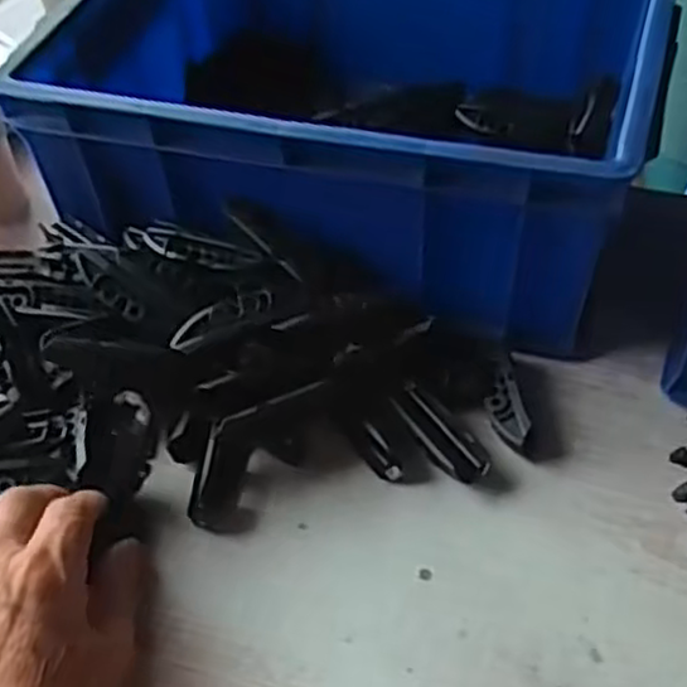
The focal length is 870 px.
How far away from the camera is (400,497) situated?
0.43m

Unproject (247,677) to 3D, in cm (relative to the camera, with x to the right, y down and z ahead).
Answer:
(-4.3, 14.8, 37.0)

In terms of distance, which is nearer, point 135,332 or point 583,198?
point 583,198

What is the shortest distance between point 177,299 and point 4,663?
0.21m

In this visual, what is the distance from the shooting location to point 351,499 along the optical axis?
0.44 m

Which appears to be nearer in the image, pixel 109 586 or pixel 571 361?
pixel 109 586

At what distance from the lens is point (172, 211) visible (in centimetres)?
49.7

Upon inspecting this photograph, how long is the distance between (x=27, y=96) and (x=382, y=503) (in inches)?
11.22

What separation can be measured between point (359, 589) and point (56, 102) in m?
0.30

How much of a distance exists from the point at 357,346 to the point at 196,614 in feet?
0.54

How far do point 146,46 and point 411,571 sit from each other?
403 mm

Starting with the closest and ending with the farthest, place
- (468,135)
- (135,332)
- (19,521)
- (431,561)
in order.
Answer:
(19,521), (431,561), (135,332), (468,135)

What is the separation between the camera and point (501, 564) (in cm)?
40.5

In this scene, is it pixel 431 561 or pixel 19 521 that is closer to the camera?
pixel 19 521

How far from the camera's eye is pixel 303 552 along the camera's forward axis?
41.6 cm

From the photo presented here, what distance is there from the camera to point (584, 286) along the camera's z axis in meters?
0.46

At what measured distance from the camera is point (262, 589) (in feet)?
1.32

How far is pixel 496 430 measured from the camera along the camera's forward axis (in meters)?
0.45

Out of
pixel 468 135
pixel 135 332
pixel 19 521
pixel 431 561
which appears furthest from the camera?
pixel 468 135

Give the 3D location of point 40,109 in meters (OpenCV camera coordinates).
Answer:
(-0.164, -0.126, 0.480)

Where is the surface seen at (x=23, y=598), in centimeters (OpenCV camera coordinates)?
(-12.7, 10.1, 33.0)

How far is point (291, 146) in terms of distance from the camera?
44.6 centimetres

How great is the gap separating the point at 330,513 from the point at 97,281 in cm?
17.3
